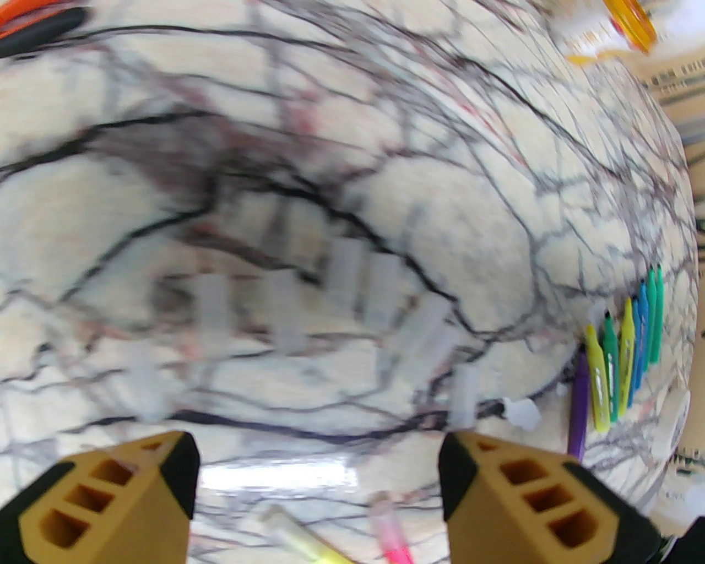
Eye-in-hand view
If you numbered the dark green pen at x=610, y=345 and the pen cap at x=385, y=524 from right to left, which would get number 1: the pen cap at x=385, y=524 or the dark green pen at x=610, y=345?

The dark green pen

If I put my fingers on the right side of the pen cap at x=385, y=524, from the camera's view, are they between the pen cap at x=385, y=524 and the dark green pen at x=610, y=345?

Yes

